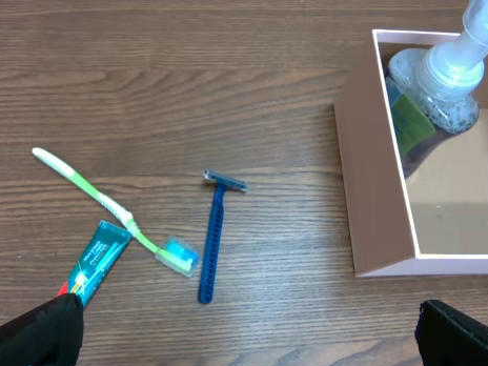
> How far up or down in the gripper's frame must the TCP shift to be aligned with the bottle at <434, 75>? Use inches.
You'd move 1.5in up.
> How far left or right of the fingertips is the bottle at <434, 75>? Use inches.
Looks like 5.3in to the right.
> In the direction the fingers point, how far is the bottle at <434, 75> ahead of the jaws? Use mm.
191mm or so.
